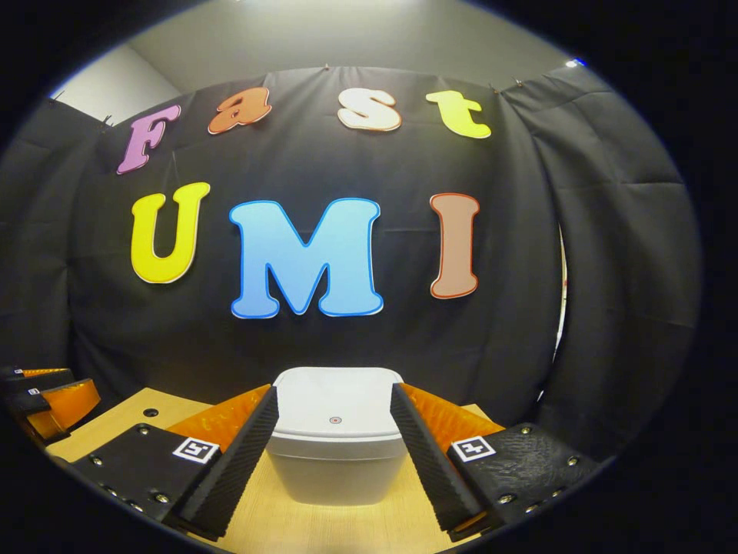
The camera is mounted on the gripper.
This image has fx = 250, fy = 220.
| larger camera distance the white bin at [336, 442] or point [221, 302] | point [221, 302] |
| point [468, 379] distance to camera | 0.651 m |
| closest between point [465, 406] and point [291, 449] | point [291, 449] |
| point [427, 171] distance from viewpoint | 0.589 m |
